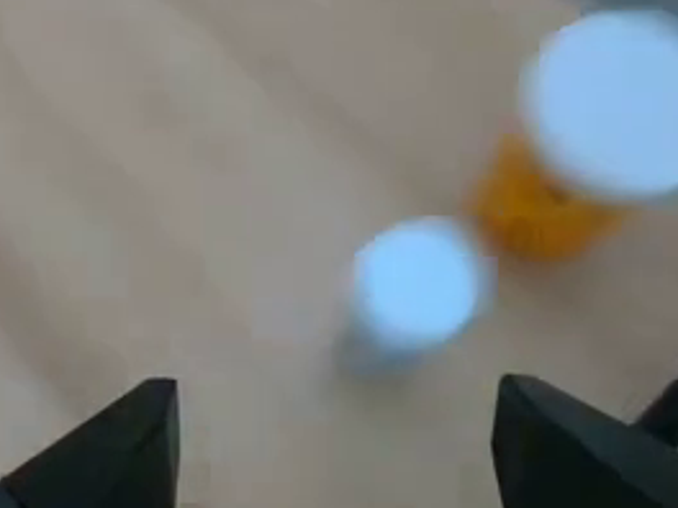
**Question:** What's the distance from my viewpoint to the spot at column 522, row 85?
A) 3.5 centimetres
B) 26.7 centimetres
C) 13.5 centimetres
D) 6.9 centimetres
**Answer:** B

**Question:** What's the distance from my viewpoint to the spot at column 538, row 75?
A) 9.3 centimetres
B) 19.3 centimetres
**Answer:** B

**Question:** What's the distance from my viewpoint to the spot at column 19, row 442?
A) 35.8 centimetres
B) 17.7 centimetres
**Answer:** A

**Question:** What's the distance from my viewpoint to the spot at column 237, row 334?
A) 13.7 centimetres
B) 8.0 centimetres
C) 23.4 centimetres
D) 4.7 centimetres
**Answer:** C

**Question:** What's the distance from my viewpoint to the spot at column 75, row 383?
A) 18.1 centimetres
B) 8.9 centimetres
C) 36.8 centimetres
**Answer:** C

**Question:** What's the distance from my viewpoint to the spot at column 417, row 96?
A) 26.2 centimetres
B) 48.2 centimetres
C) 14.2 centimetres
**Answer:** A

